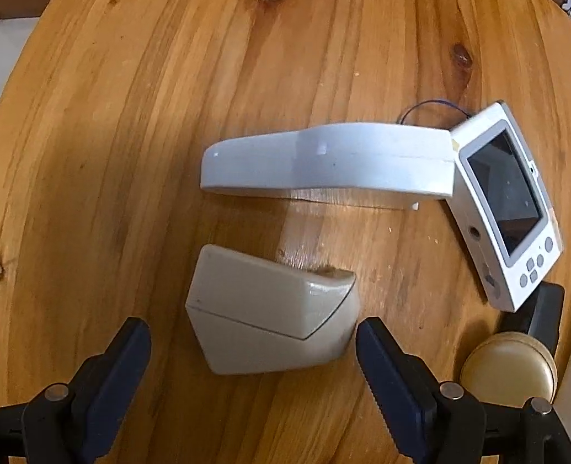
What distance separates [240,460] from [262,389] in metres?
0.040

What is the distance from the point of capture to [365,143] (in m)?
0.092

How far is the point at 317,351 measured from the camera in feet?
0.375

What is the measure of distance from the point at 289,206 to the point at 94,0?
15.1cm

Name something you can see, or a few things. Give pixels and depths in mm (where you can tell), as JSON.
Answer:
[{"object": "beige box", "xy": [272, 318], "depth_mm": 112}, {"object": "black block", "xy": [542, 315]}, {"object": "gold disc", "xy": [509, 365], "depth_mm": 121}, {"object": "table", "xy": [150, 97], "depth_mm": 131}]

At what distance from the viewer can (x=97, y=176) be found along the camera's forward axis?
0.412 feet

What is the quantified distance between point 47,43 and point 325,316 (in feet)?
0.604

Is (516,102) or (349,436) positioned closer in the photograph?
(349,436)

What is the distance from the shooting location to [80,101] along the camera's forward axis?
4.91 inches

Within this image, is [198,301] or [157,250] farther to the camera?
[157,250]

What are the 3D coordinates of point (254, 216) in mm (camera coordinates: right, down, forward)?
(-12, -6, 137)

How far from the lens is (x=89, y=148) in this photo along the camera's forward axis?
4.92 inches

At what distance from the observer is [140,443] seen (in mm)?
123

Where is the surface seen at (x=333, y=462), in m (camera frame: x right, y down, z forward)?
(0.027, 0.112, 0.138)

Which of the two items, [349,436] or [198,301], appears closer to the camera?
[198,301]

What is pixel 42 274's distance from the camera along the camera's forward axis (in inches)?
4.68

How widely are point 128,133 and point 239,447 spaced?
147 mm

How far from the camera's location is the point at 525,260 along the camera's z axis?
0.436 ft
